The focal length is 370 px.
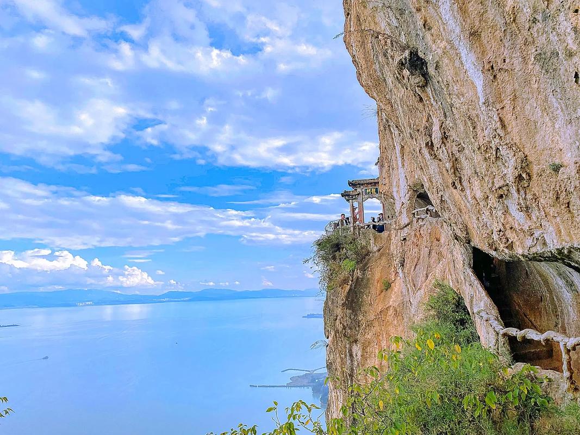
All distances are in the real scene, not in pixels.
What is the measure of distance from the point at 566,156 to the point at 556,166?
137 millimetres

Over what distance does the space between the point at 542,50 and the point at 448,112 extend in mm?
1550

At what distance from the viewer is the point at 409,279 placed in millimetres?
12375

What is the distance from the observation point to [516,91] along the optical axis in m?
4.45

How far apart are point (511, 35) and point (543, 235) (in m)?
2.49

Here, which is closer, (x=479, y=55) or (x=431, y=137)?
(x=479, y=55)

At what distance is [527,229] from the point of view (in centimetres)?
504

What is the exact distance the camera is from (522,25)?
4148mm

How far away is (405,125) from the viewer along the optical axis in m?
6.90

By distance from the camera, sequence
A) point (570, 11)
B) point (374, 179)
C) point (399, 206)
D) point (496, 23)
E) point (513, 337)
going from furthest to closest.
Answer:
point (374, 179) > point (399, 206) > point (513, 337) > point (496, 23) > point (570, 11)

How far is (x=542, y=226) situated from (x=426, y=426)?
10.3ft

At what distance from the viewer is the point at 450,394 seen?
17.1 feet

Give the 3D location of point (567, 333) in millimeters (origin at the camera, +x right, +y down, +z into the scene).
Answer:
(5198, 2166, 6980)

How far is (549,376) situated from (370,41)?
620cm

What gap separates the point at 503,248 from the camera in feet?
18.5

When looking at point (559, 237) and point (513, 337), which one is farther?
point (513, 337)

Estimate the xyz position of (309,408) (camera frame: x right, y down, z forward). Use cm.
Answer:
(22, 220, 430)

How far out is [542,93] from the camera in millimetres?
4215

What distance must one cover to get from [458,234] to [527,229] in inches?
89.0

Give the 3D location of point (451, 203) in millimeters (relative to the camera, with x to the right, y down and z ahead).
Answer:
(2905, -249, 6676)

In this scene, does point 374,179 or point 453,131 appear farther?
point 374,179

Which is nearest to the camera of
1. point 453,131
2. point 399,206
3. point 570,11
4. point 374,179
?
point 570,11

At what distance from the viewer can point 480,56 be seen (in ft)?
15.5
